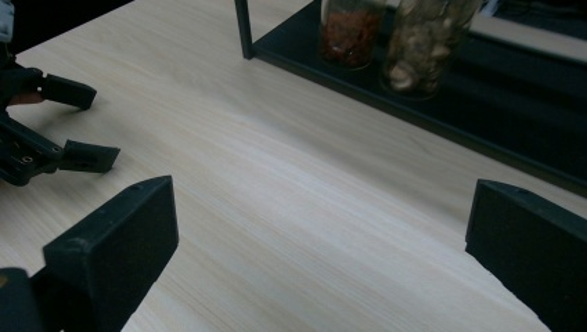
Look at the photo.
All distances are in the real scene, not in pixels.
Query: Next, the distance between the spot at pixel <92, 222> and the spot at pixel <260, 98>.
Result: 27.4 centimeters.
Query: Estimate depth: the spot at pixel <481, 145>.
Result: 27.3 centimeters.
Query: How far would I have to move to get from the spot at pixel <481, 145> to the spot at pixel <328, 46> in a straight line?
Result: 18.1 centimeters.
